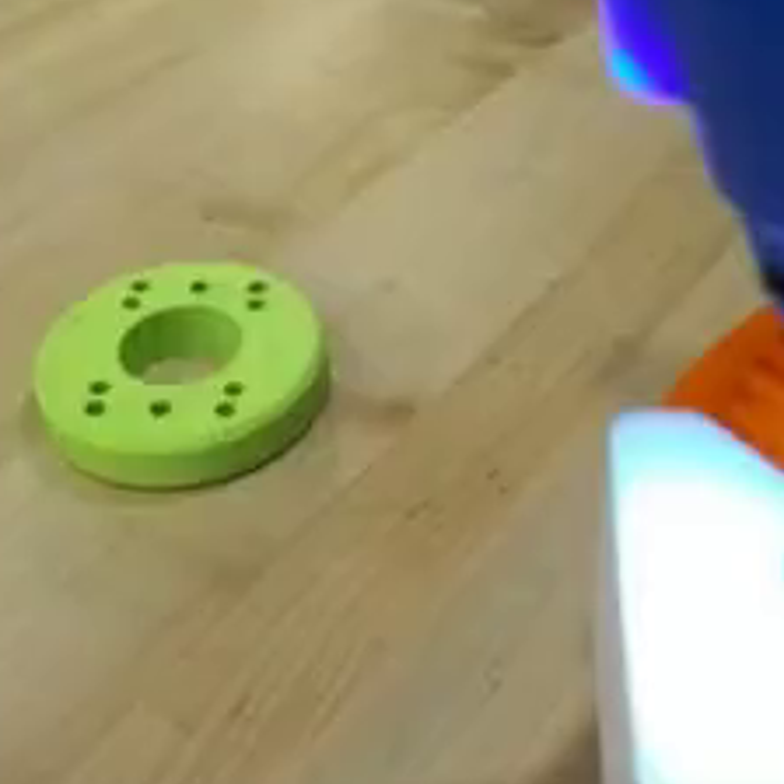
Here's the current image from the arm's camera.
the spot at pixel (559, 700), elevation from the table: 0.0 cm
